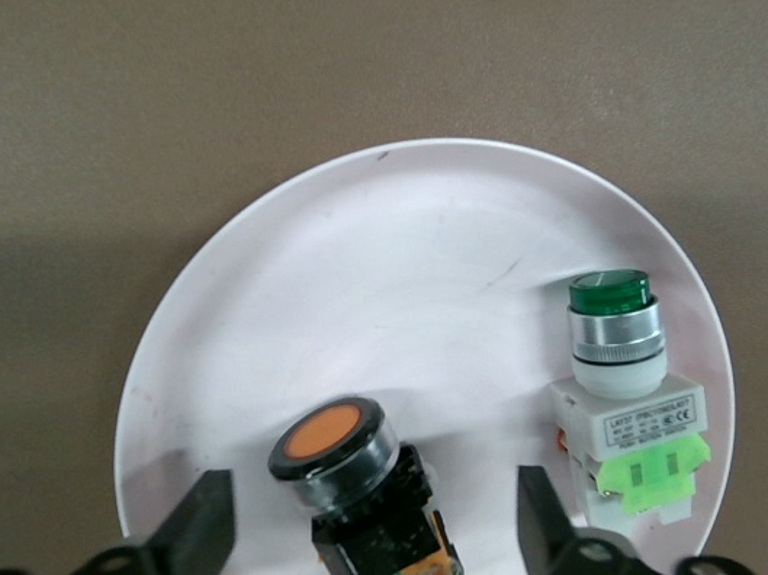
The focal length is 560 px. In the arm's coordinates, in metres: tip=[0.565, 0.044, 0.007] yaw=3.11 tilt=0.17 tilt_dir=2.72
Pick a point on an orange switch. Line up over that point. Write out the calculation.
Orange switch: pixel (357, 484)
Going straight down, the gripper lands at: (377, 487)
Gap right in the picture ~ -0.006 m
Gap up in the picture ~ 0.010 m
Picture right, in the arm's axes = (cos(yaw), sin(yaw)) = (cos(3.11), sin(3.11)) = (-1.000, 0.032)
Picture up, in the arm's axes = (-sin(yaw), cos(yaw)) = (-0.032, -1.000)
Move = gap right * picture right + gap up * picture up = -0.006 * (-1.000, 0.032) + 0.010 * (-0.032, -1.000) = (0.006, -0.010) m
Target = tip + move = (0.565, 0.044) + (0.006, -0.010) = (0.571, 0.034) m
Length of the move = sqrt(0.006**2 + (-0.010)**2) = 0.012 m
Lined up to begin with (within 0.02 m)? 0.012 < 0.02, so yes
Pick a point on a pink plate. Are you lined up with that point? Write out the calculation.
Pink plate: pixel (381, 254)
Going straight down, the gripper lands at: (377, 487)
Gap right in the picture ~ 0.005 m
Gap up in the picture ~ 0.066 m
Picture right, in the arm's axes = (cos(yaw), sin(yaw)) = (cos(3.11), sin(3.11)) = (-1.000, 0.032)
Picture up, in the arm's axes = (-sin(yaw), cos(yaw)) = (-0.032, -1.000)
Move = gap right * picture right + gap up * picture up = 0.005 * (-1.000, 0.032) + 0.066 * (-0.032, -1.000) = (-0.007, -0.066) m
Target = tip + move = (0.565, 0.044) + (-0.007, -0.066) = (0.558, -0.022) m
Length of the move = sqrt((-0.007)**2 + (-0.066)**2) = 0.066 m
Lined up (within 0.02 m)? 0.066 >= 0.02, so no
